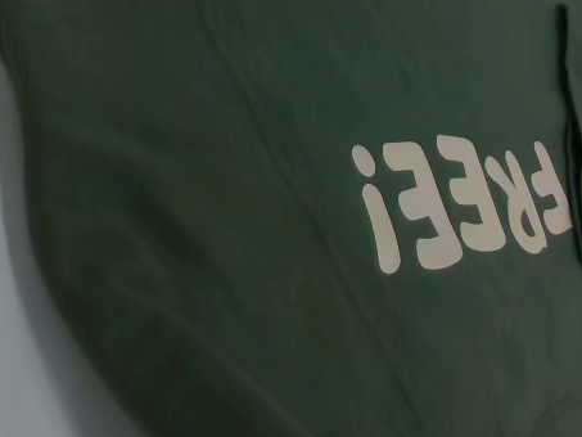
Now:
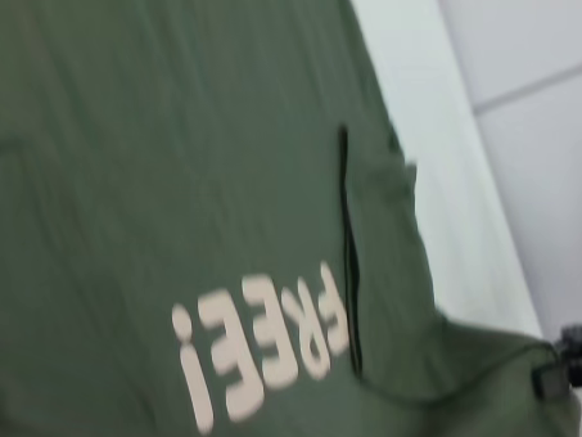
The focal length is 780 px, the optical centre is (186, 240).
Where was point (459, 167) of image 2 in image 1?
out of view
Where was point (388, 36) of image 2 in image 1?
out of view
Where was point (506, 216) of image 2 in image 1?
out of view
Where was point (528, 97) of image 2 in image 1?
out of view
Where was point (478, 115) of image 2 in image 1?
out of view
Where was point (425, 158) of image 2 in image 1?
out of view
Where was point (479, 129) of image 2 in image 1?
out of view
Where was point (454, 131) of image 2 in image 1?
out of view
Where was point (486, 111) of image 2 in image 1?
out of view
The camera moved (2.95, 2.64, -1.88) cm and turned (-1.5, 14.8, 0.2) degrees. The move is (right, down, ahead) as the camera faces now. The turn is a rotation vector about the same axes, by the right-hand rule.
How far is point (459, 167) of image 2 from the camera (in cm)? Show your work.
Match in image 1: out of view, so can't triangulate
Estimated depth: about 75.2 cm
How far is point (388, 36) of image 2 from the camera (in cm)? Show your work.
Match in image 1: out of view, so can't triangulate
Estimated depth: about 67.8 cm
